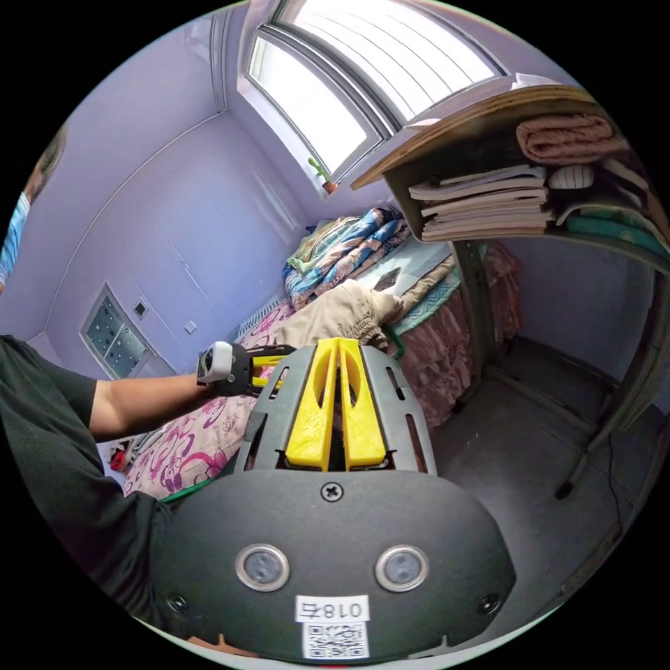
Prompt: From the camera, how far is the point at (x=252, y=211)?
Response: 168.2cm

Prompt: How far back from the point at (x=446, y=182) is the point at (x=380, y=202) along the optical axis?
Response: 72.4cm

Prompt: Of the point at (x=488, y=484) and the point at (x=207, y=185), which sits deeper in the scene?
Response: the point at (x=207, y=185)

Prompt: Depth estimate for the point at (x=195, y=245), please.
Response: 156.2cm

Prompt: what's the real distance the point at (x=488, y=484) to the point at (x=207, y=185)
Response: 300.5cm

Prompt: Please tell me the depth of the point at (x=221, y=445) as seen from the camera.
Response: 49.0cm

